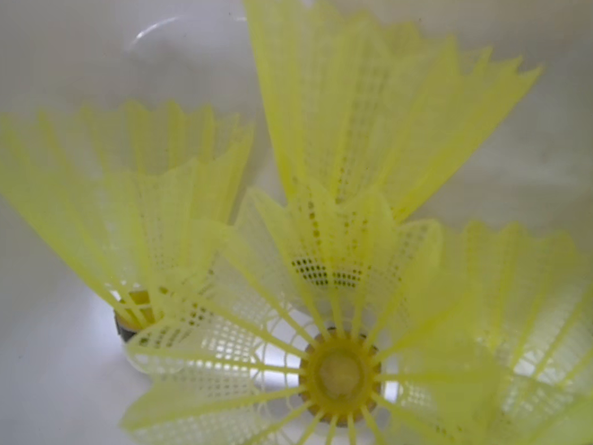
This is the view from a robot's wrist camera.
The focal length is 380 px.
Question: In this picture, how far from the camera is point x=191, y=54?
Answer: It's about 11.4 centimeters away.

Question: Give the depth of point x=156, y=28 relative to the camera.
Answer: Estimated at 11.2 centimeters.

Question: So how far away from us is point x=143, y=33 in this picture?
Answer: 11.2 centimeters, roughly.

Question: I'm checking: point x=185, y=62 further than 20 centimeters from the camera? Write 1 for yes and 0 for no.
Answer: 0

